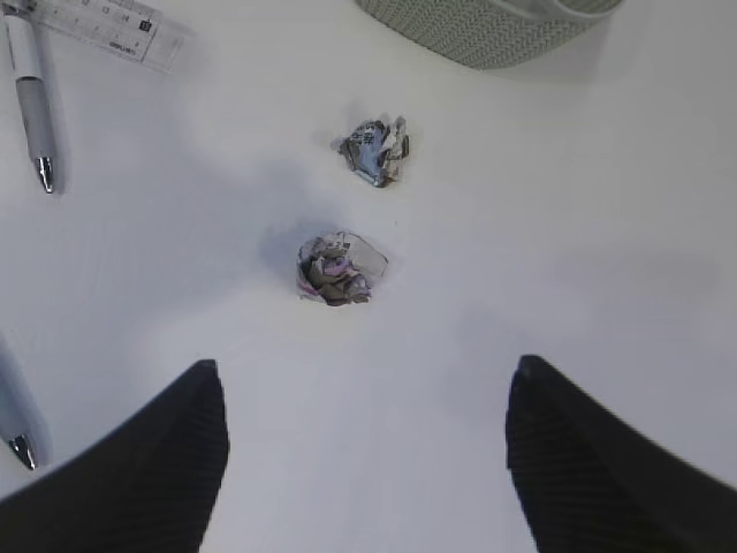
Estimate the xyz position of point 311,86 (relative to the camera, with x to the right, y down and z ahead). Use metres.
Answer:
(-0.033, -0.096, 0.325)

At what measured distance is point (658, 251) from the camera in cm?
38.3

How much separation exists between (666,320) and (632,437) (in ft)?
1.079

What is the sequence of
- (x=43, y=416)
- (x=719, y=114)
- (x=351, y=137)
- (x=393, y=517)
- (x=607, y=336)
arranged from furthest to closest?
(x=719, y=114) → (x=607, y=336) → (x=351, y=137) → (x=393, y=517) → (x=43, y=416)

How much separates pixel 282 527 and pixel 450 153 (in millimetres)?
227

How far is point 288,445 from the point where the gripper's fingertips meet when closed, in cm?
18.9

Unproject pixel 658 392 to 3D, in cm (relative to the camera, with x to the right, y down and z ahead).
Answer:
(18.4, 8.8, 36.4)

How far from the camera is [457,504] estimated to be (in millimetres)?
313

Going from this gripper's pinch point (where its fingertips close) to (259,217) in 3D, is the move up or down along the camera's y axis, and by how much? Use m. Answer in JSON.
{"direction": "up", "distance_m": 0.046}

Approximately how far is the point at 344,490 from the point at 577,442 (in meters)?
0.233

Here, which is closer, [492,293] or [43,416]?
[43,416]

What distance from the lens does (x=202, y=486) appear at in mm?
103

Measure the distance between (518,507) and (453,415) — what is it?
0.065 m

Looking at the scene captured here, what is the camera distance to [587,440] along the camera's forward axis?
0.085 metres

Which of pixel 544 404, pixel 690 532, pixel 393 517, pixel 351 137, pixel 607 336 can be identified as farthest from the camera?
pixel 607 336

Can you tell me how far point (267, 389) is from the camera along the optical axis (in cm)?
29.2

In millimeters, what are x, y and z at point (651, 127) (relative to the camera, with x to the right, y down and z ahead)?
(197, -89, 399)

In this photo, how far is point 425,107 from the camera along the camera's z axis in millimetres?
346

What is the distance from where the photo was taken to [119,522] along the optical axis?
0.071 metres

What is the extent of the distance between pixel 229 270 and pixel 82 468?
22.1 centimetres

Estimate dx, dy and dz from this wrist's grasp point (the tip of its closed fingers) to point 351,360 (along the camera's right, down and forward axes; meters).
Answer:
(-0.009, 0.032, 0.186)

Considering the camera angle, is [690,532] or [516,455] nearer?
[690,532]

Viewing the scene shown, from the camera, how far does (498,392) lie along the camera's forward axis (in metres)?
0.330

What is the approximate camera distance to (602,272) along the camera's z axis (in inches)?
14.42

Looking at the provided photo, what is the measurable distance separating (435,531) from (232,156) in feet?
0.756

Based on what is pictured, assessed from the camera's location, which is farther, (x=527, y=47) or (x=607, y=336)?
(x=607, y=336)

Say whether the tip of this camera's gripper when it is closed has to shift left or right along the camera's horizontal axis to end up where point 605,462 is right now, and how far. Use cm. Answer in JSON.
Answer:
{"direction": "right", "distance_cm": 3.4}
